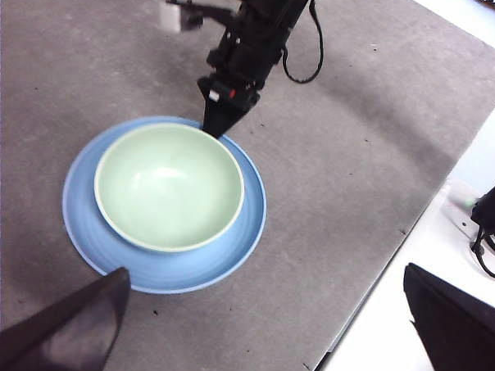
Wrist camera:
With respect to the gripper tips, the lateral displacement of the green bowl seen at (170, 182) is 4.5 inches left.
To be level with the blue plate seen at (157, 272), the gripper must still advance 8.5 inches.
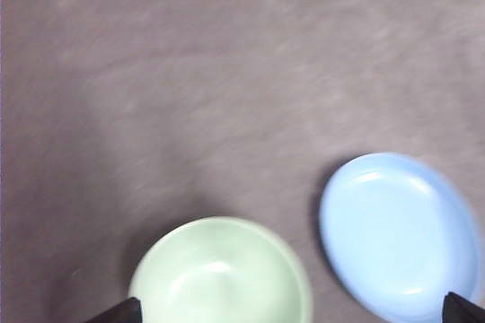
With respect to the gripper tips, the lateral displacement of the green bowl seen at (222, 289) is 2.6 inches left.
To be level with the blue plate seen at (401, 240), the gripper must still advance 12.3 inches.
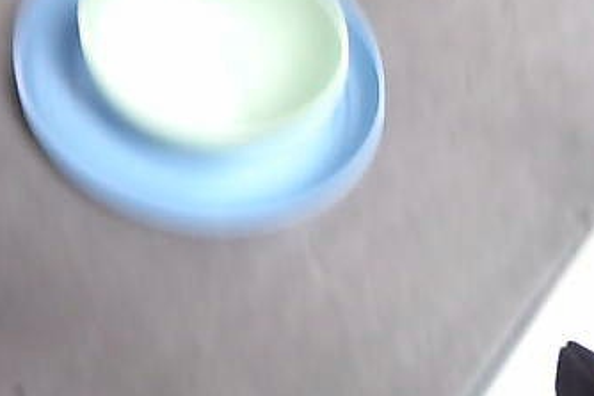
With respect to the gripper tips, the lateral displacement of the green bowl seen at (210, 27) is 1.2 inches left.
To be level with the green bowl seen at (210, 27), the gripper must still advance 14.4 inches.
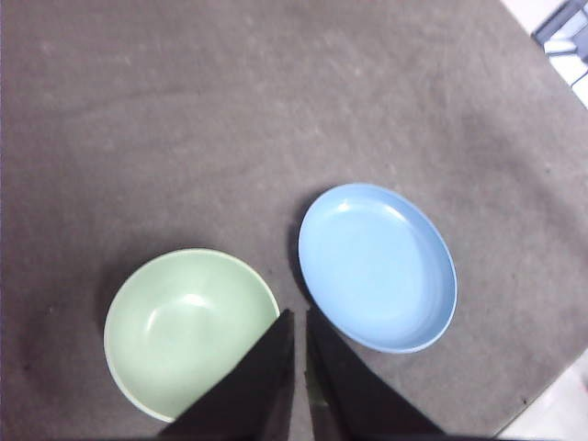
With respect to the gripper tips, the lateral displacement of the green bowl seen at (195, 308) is 3.9 inches left.
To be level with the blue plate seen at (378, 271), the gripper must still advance 12.8 inches.
